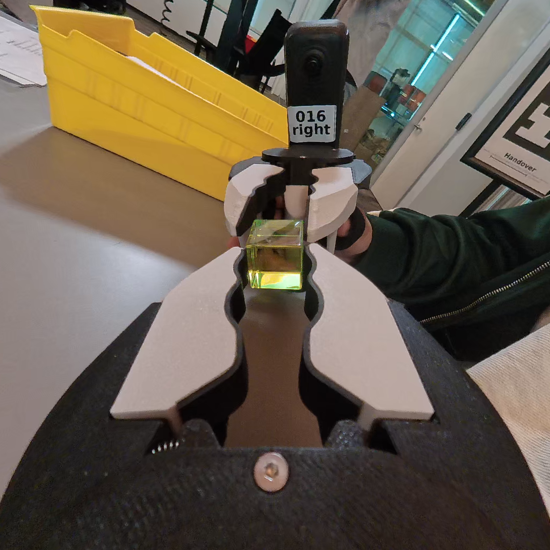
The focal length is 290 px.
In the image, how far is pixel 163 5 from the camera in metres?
4.918

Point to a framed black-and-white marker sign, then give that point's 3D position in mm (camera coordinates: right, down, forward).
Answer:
[549, 121], at (667, -376, 703)

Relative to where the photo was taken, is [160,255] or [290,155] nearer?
[290,155]

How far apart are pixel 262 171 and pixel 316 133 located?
0.083 metres

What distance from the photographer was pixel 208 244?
0.971ft

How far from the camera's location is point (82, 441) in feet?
0.192

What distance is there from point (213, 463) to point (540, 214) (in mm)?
431

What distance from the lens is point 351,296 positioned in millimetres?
96

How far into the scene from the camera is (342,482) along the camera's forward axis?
0.160ft

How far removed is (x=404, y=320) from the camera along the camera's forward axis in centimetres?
8.7

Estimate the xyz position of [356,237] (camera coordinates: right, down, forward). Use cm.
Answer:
(6.9, -3.3, 24.6)

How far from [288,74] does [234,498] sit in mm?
251

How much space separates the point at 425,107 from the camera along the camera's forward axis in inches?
132.23

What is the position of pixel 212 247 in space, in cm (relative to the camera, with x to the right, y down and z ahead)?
(-6.3, -2.9, 29.6)

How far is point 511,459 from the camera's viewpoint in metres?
0.055

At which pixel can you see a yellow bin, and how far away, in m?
(154, 106), 0.295 m

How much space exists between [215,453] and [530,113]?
1022mm

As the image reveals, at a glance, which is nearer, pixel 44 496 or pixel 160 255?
pixel 44 496

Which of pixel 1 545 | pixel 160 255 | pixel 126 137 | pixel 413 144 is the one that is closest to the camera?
pixel 1 545

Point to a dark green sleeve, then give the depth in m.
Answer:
(455, 264), 0.354 m

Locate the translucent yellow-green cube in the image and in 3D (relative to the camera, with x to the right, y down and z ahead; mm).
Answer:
(275,256), at (0, -8, 125)

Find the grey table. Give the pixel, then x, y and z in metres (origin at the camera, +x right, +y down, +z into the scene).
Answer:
(41,264), at (-0.158, -0.008, 0.198)
